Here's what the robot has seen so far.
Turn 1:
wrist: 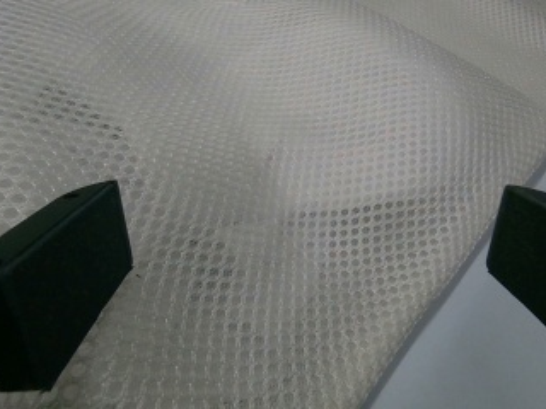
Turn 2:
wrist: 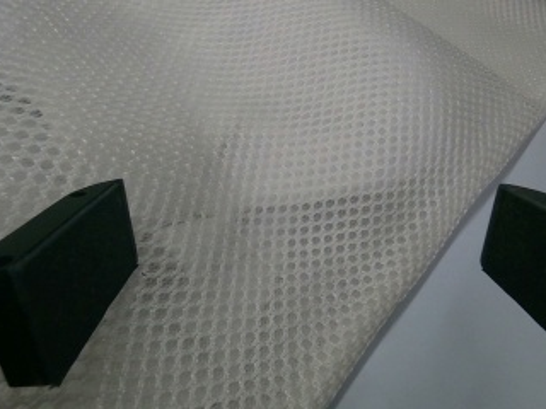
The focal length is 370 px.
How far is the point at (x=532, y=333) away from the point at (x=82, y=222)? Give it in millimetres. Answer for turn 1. 158
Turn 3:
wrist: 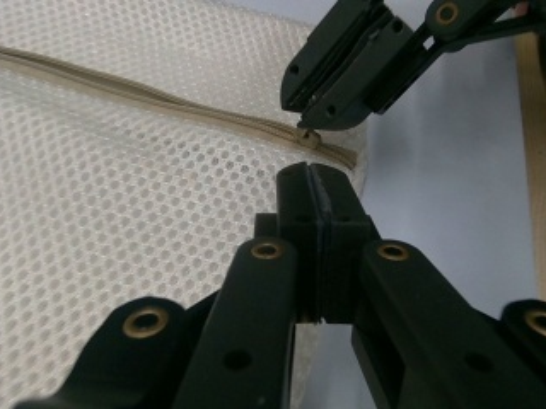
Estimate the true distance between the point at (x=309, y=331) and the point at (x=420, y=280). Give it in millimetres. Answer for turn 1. 47
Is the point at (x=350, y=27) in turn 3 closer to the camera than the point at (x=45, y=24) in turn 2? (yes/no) Yes
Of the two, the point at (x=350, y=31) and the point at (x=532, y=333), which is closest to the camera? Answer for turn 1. point at (x=532, y=333)
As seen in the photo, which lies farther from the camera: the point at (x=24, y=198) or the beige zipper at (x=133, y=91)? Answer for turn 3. beige zipper at (x=133, y=91)
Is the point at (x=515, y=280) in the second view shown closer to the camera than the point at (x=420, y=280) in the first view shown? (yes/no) Yes
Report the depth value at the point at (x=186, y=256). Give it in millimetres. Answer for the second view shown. 118
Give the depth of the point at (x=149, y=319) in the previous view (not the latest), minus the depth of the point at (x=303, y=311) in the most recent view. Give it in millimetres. 29
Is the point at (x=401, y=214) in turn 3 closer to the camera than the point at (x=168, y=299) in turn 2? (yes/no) No
